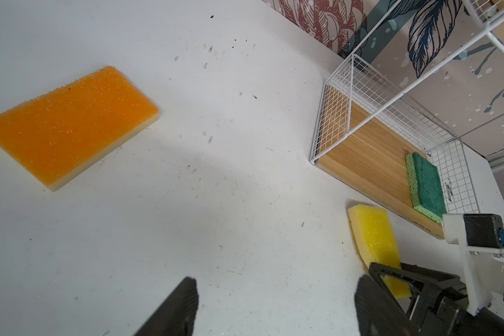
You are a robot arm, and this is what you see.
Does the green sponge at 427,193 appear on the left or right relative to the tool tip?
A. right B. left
A
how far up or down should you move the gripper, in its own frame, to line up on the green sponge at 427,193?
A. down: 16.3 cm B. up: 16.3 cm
A
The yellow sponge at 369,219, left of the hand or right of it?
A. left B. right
B
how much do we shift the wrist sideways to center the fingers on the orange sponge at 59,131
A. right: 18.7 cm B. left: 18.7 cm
B
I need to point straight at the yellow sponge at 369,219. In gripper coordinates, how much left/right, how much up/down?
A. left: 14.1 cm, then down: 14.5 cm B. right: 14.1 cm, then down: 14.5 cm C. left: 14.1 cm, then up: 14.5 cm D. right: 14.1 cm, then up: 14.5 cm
B
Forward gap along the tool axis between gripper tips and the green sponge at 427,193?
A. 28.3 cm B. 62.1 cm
A
